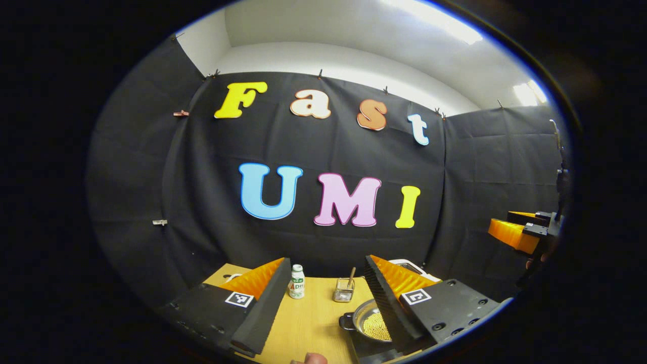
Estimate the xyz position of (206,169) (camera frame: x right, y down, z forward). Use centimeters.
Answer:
(-65.1, -9.9, 73.5)

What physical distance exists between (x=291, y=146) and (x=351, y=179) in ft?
1.265

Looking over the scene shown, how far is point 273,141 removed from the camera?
2.722ft

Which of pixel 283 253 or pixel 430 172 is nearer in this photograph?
pixel 283 253

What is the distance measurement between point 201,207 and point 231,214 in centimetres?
19.5

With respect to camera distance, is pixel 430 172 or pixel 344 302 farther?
pixel 430 172

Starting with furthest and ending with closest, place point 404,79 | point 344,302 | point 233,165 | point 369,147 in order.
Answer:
point 404,79
point 369,147
point 233,165
point 344,302

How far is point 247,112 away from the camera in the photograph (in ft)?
2.682

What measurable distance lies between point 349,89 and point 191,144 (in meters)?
1.113

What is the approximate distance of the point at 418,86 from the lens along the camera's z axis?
1.069 m

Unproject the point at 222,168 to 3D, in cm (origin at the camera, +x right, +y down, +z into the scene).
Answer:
(-55.1, -10.0, 76.3)

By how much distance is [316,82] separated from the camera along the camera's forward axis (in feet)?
2.957

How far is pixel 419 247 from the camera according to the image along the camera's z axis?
88.5 centimetres

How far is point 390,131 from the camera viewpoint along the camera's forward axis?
0.936 m

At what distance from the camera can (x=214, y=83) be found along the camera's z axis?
79.1 cm

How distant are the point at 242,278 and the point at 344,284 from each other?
2.189 ft

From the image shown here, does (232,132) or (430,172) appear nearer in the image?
(232,132)

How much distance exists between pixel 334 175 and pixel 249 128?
0.581 metres

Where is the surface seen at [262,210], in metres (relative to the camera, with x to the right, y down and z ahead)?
(-0.312, 0.153, 0.792)

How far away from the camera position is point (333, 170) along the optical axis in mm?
872

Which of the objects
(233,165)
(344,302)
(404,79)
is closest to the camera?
(344,302)

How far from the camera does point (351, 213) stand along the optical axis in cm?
86.3

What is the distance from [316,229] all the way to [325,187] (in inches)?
10.42
